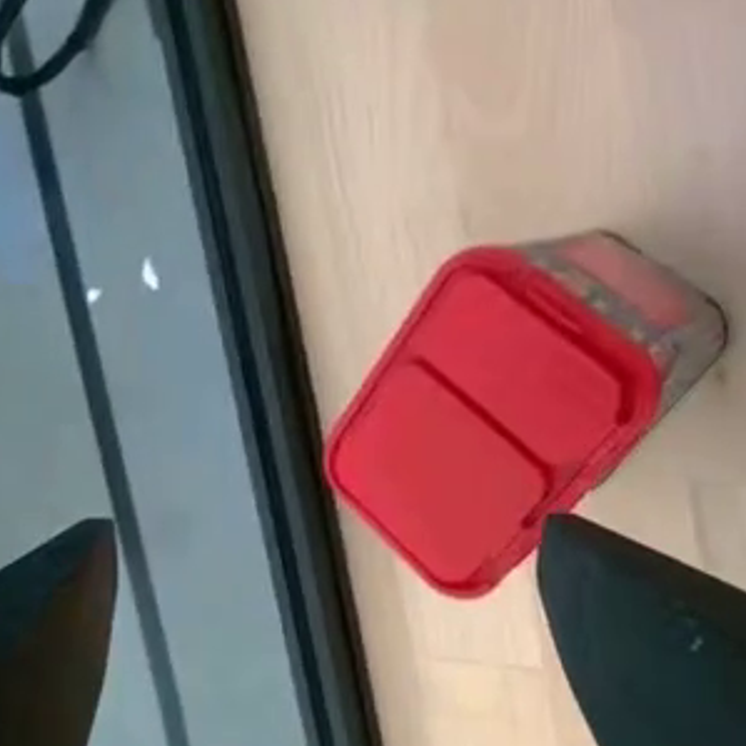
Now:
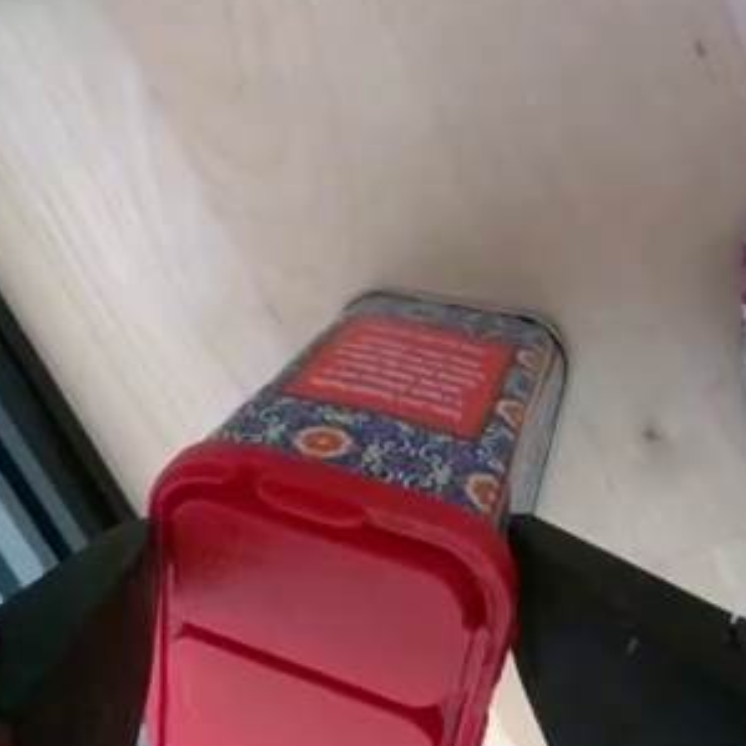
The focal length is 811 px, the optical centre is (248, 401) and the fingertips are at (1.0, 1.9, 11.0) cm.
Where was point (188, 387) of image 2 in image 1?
[383, 267]
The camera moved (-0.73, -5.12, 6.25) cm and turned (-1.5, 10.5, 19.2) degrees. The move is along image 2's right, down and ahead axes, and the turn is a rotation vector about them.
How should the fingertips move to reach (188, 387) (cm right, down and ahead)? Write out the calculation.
Same point in image 1: (383, 267)
Lens distortion: small
Corrected for the turn = (383, 267) rotated by (1.5, -10.5, -19.2) degrees = (181, 234)
Parallax in y = 234 − 387 = -153 px
Pixels from centre = 234 − 401 = -167 px
Depth = (focal length × move down − pixels from centre × move ahead) / parallax = (811 × (-5.12) − (-167) × 6.25) / (-153) = (-4152.32 − (-1043.75)) / (-153) = -3108.57 / (-153) = 20.3 cm
Right of the camera = (x − centre x) × depth / focal length = (188 − 248) × 20.3 / 811 = -1.5 cm
Down from the camera = (y − centre y) × depth / focal length = (387 − 401) × 20.3 / 811 = -0.4 cm
From the fingertips = (right, down, depth) − fingertips = (-1.5, -0.4, 20.3) − (1.0, 1.9, 11.0) = (-2.5, -2.3, 9.3) cm
Would the fingertips close on that exact spot? no
